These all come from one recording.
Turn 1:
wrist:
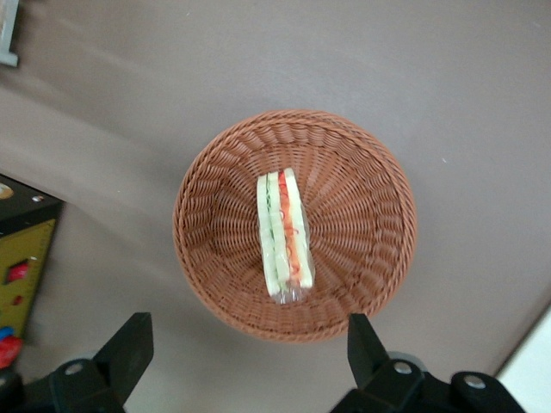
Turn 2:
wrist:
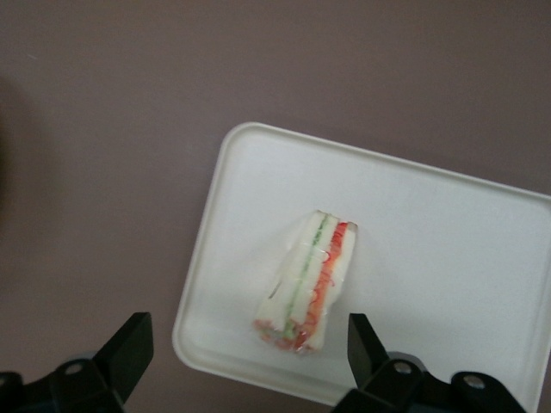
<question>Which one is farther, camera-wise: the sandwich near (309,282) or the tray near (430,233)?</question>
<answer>It would be the tray.</answer>
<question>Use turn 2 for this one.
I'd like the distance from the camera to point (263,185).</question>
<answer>35.8 centimeters, roughly.</answer>
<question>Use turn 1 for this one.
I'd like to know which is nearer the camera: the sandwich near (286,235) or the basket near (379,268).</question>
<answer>The sandwich sits closer.</answer>
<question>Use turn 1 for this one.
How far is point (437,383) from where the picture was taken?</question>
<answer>10.3 centimeters.</answer>
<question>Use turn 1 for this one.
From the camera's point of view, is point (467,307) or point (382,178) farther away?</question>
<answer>It's point (467,307).</answer>
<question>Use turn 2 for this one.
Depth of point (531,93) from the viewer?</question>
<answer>Roughly 35.7 centimeters.</answer>
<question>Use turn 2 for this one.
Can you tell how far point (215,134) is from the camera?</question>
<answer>Around 36.4 centimeters.</answer>
